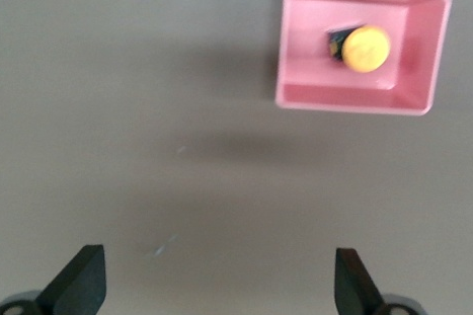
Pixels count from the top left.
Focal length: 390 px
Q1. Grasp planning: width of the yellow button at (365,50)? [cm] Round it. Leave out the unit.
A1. 4

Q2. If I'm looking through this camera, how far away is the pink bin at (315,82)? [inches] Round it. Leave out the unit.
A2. 17

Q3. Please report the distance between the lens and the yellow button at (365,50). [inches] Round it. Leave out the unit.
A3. 13

